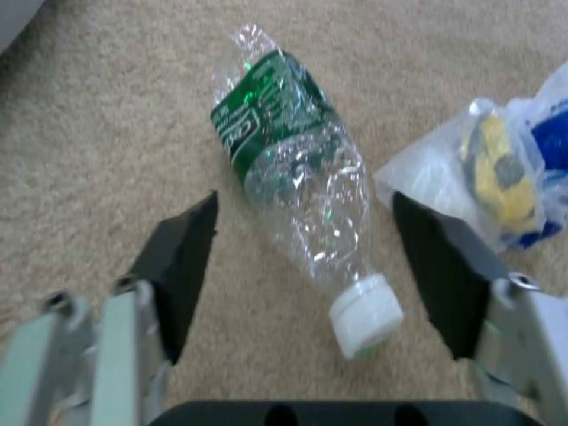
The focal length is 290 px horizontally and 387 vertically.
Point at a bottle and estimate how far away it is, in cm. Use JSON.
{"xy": [296, 161], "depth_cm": 17.1}
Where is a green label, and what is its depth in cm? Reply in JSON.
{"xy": [277, 102], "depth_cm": 18.0}
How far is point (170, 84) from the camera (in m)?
0.240
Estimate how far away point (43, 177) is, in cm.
18.9
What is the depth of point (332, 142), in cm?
17.3
